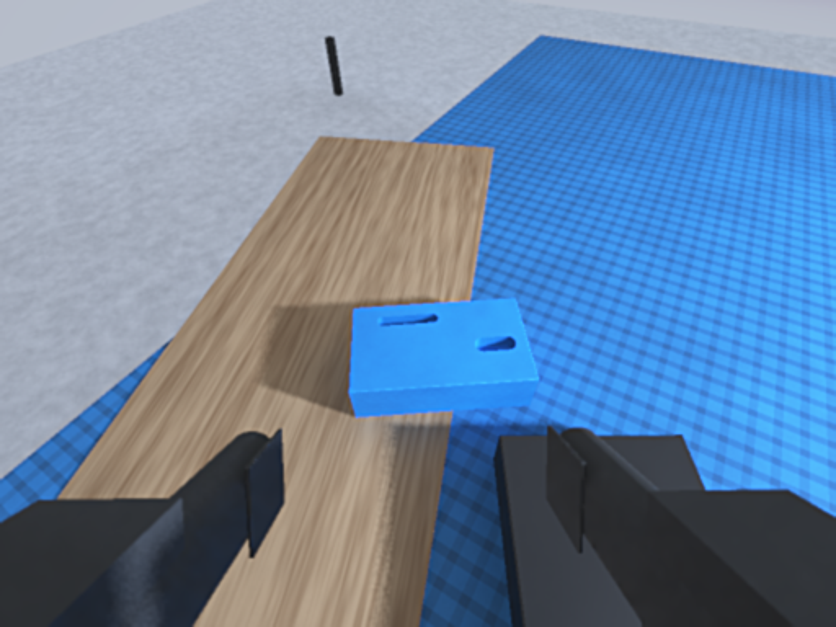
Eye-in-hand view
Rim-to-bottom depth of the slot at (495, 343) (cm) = 0.9
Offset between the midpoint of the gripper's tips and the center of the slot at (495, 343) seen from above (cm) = 11.7
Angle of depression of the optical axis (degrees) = 49
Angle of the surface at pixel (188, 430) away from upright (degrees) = 90
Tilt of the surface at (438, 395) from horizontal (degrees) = 90
